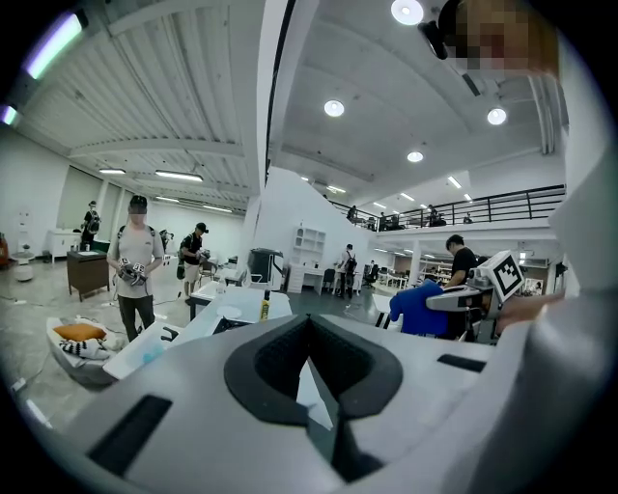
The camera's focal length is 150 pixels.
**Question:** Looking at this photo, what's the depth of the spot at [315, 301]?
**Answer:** 11.4 feet

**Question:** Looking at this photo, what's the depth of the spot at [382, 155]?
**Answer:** 17.5 feet

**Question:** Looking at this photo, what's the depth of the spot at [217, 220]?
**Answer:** 17.8 feet

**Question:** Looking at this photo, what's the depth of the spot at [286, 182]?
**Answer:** 13.9 feet

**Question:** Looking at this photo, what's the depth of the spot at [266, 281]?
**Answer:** 9.4 feet

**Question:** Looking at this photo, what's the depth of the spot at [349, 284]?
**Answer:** 14.6 feet

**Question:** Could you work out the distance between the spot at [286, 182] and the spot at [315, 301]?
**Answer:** 11.5 feet

